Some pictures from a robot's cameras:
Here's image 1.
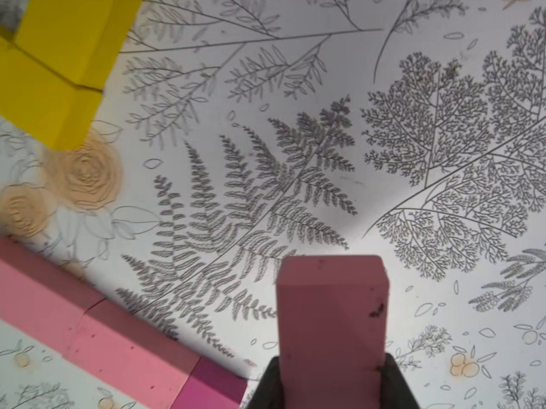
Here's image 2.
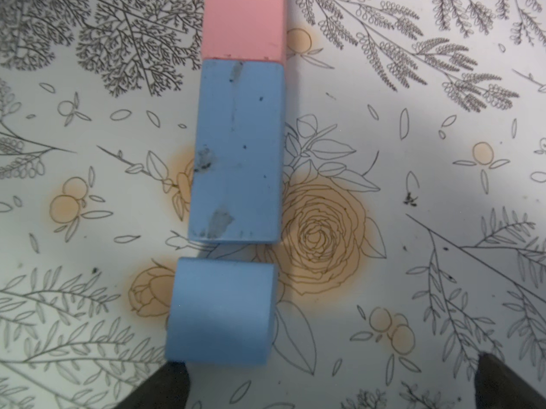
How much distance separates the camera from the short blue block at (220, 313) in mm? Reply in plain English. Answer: The short blue block at (220, 313) appears at a camera distance of 97 mm.
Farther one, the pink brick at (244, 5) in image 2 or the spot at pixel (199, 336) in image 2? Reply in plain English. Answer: Of the pink brick at (244, 5) in image 2 and the spot at pixel (199, 336) in image 2, the camera is farther from the pink brick at (244, 5) in image 2.
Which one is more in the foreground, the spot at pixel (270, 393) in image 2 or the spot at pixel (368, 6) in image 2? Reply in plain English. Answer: Of the spot at pixel (368, 6) in image 2 and the spot at pixel (270, 393) in image 2, the one nearer the lens is the spot at pixel (270, 393) in image 2.
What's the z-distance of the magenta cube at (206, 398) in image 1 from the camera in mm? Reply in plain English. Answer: The camera is separated from the magenta cube at (206, 398) in image 1 by 162 mm.
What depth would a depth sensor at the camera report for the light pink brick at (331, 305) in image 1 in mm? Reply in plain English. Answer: From the lens, the light pink brick at (331, 305) in image 1 is about 71 mm away.
